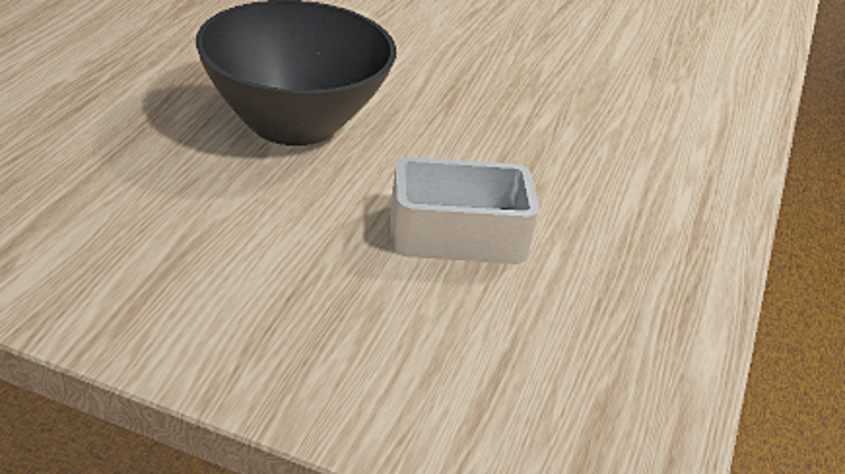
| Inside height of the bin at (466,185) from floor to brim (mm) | 33mm |
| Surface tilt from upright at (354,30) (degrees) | 21 deg |
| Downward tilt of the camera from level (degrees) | 36 deg |
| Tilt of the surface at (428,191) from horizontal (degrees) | 90 deg |
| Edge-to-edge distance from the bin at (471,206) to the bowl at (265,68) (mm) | 59mm |
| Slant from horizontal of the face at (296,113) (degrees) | 62 deg |
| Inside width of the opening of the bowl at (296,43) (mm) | 138mm |
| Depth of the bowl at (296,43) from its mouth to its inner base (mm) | 62mm |
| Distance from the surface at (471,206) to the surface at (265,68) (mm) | 213mm |
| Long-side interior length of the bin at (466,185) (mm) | 80mm |
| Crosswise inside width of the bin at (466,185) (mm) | 50mm |
